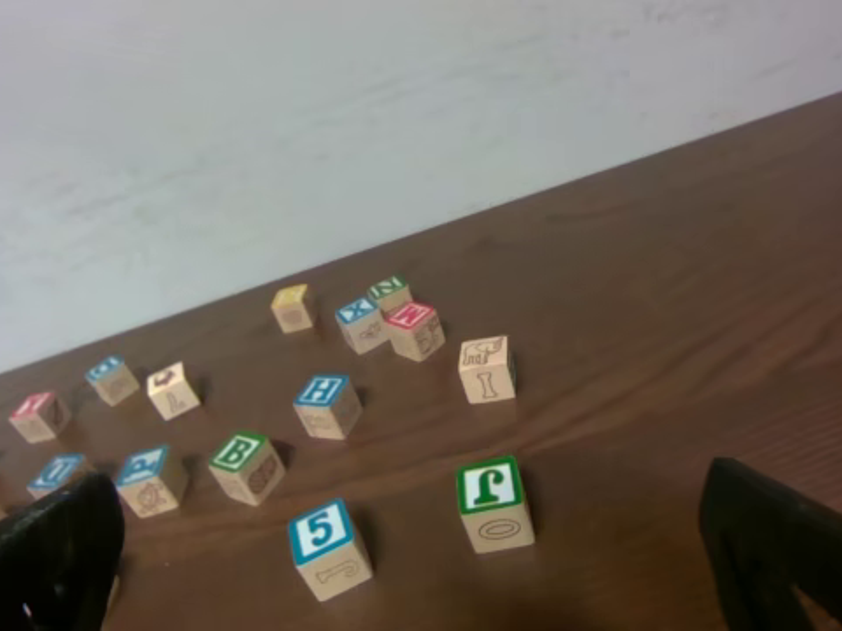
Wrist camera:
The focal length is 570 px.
[request] Forward gap along the gripper's axis between gripper tips and the arrow block seen at (485, 353)? No need to be exact.
[reply] Approx. 10 in.
[request] So is the arrow block seen at (485, 353) left of the fingers, or right of them?
[reply] It's right for the arrow block seen at (485, 353).
